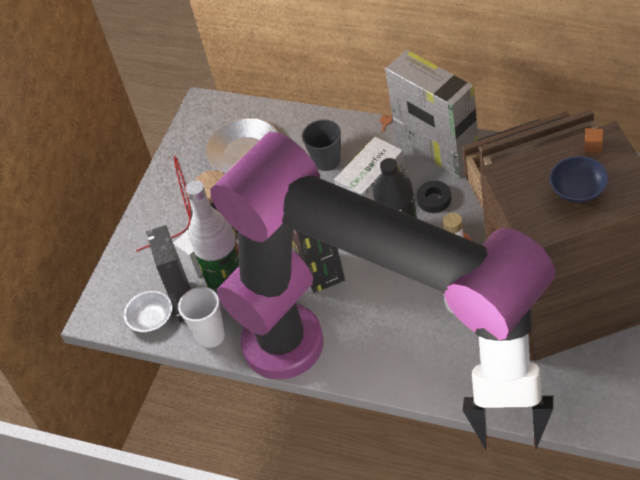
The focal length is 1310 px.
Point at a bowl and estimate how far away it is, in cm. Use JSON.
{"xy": [148, 311], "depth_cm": 238.5}
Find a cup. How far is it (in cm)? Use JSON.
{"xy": [323, 143], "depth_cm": 254.8}
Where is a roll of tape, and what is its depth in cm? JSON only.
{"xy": [437, 203], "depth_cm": 241.8}
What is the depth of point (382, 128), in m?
2.575
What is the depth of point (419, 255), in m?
1.824
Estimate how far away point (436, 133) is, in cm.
241.8
